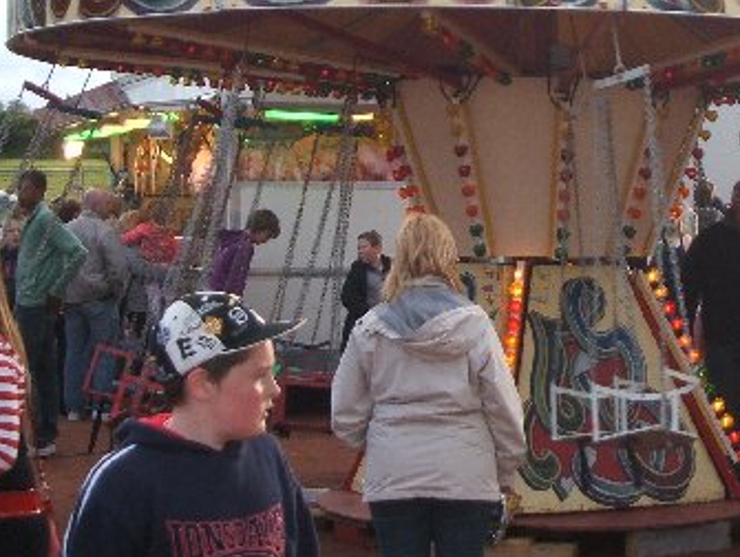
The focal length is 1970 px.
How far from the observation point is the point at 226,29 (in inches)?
383

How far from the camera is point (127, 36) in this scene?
395 inches

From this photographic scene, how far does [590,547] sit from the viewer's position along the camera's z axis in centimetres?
959

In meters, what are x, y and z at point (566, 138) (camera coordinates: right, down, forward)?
(0.98, -0.70, 9.84)

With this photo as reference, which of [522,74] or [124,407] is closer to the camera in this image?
[522,74]

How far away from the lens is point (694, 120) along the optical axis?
10431mm

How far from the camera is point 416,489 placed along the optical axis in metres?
6.23

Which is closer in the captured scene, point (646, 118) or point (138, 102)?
point (646, 118)

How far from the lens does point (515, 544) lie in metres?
9.38

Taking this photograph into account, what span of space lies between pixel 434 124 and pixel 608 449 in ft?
6.23

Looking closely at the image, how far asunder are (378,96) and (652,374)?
7.71 feet

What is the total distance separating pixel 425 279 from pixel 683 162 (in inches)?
172

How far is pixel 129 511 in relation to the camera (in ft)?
11.3

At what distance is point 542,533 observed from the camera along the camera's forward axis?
9465mm

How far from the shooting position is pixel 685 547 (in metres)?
9.57

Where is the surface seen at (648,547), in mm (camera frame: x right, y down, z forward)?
(1331, 1284, 9423)

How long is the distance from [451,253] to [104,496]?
3144mm

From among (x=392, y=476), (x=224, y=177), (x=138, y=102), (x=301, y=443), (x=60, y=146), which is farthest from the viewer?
(x=60, y=146)

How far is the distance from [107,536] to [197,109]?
31.7ft

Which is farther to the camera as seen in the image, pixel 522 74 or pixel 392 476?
pixel 522 74

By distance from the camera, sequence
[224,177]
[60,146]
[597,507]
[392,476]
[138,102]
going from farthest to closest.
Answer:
[60,146] > [138,102] > [224,177] > [597,507] > [392,476]

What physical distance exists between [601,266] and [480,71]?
115 centimetres

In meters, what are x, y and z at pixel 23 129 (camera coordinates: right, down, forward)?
(-5.75, -2.49, 33.22)
